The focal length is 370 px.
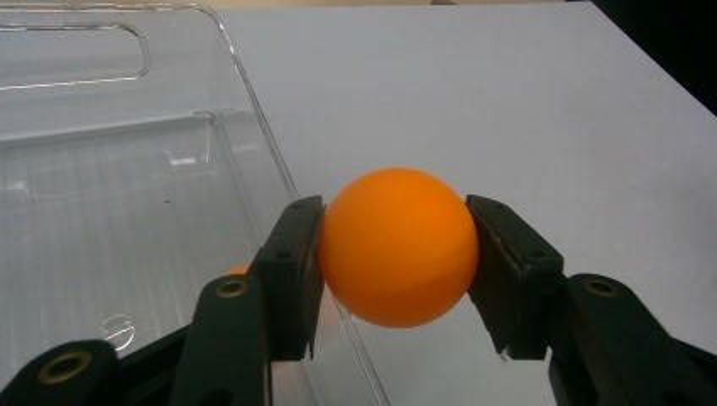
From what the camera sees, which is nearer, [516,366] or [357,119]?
[516,366]

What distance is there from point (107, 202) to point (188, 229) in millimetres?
45

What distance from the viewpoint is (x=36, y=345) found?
15.6cm

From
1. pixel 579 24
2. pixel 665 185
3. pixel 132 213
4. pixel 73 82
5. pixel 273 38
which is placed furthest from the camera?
pixel 579 24

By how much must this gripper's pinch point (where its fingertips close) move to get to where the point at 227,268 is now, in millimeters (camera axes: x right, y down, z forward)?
(-80, 29, 83)

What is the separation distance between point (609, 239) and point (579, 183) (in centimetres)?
5.3

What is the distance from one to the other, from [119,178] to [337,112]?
5.89 inches

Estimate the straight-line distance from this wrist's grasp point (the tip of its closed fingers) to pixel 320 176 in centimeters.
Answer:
13.7

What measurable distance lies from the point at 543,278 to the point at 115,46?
299 mm

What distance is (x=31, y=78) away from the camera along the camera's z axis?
221 mm

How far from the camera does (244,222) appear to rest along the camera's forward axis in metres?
0.211

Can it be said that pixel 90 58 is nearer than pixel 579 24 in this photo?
Yes

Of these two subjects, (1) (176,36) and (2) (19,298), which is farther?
(1) (176,36)

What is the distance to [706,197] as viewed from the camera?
14.05 inches

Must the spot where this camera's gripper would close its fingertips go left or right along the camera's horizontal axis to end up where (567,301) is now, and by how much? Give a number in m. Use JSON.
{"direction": "right", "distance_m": 0.023}

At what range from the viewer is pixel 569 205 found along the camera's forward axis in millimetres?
296

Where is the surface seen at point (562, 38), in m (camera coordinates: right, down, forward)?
(0.254, -0.203, 0.449)

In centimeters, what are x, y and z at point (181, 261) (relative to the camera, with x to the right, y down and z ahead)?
(-9.2, 3.1, 19.1)

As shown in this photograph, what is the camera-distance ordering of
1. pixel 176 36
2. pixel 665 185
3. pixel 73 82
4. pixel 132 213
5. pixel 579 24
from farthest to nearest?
pixel 579 24 > pixel 665 185 > pixel 176 36 > pixel 73 82 > pixel 132 213

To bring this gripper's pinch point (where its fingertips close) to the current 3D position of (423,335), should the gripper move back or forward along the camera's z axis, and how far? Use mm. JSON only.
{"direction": "forward", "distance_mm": 94}

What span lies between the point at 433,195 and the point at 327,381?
0.142 m

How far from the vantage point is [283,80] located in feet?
0.913

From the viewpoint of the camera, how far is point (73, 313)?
0.166 metres

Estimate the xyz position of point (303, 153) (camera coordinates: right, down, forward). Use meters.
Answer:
(-0.036, -0.033, 0.248)

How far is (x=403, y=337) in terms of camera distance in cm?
20.3

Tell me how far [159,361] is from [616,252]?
325 mm

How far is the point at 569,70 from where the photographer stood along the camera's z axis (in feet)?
1.348
